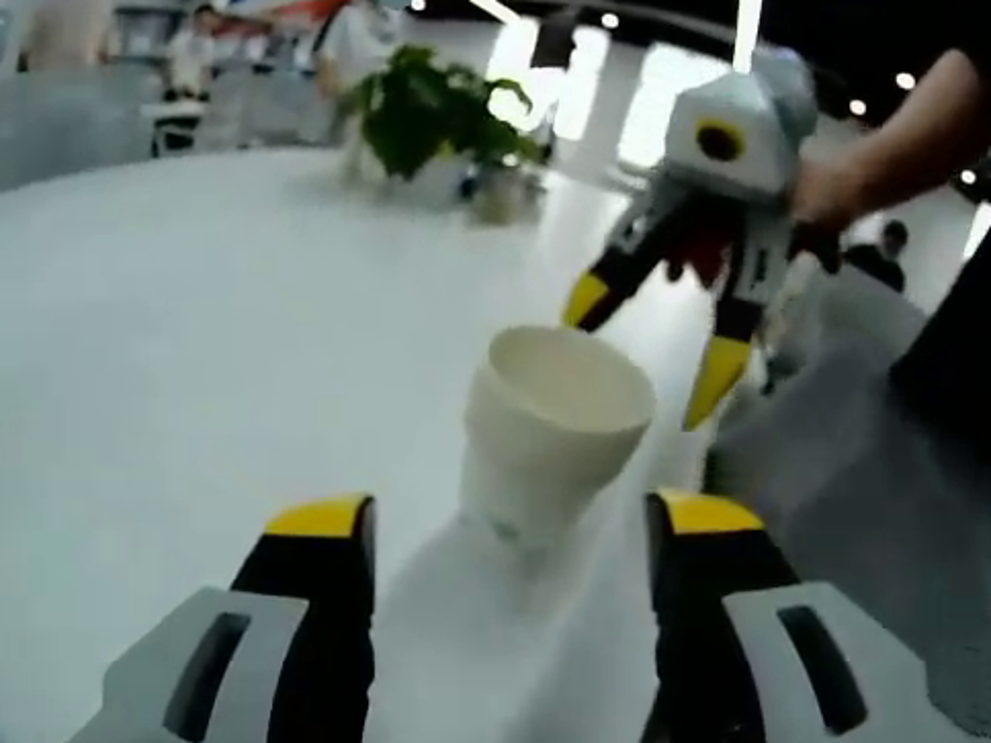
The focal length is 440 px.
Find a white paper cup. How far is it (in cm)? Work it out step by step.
Location: (545, 391)
Endpoints: (487, 521), (597, 338)
Span in pixels = sqrt((597 - 487)^2 + (521 - 338)^2) = 214 px
Actual span ≈ 9.6 cm
Depth = focal length * actual span / span in pixels = 440 * 9.6 / 214 = 19.7 cm
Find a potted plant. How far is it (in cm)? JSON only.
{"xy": [422, 111], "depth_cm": 67.7}
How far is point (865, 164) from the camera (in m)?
0.208
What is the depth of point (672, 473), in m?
0.288
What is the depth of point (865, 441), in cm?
19.3
